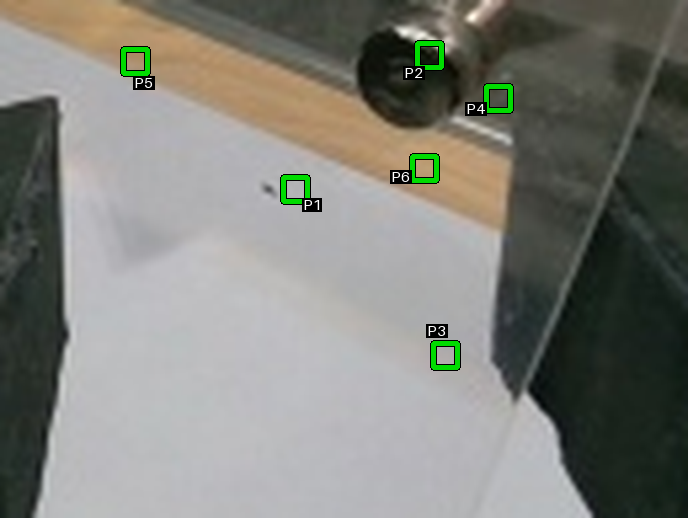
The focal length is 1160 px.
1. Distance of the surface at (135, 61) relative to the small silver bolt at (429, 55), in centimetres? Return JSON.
{"answer_cm": 2.6}
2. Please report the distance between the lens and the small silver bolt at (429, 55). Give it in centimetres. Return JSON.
{"answer_cm": 7.7}
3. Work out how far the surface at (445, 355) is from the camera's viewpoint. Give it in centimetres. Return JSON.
{"answer_cm": 9.3}
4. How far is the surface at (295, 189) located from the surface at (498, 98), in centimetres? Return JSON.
{"answer_cm": 1.8}
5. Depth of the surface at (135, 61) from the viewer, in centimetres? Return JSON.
{"answer_cm": 9.0}
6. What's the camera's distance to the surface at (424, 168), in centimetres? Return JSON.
{"answer_cm": 8.3}
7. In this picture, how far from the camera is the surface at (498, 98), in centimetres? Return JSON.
{"answer_cm": 7.8}
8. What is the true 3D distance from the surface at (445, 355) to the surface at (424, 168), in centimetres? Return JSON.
{"answer_cm": 1.7}
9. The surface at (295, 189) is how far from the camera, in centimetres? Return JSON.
{"answer_cm": 8.9}
